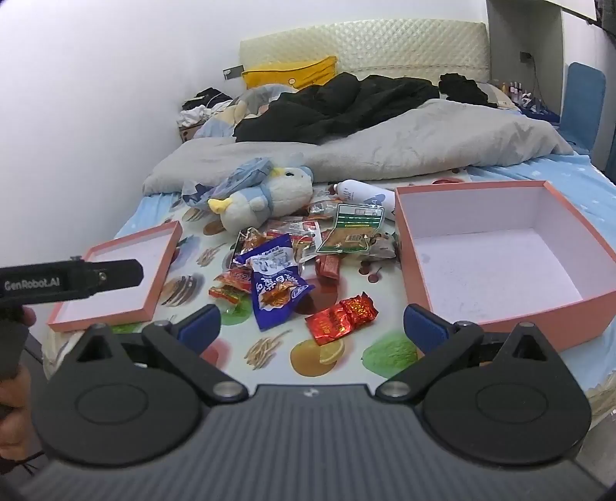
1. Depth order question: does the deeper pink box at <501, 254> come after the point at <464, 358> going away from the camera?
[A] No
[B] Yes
B
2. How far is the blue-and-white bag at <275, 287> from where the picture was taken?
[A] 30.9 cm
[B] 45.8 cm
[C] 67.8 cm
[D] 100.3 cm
B
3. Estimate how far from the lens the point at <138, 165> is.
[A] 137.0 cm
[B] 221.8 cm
A
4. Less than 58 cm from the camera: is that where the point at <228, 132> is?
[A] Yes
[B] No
B
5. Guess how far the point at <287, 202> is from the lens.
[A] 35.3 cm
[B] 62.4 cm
B
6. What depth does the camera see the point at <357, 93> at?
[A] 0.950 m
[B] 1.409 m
A
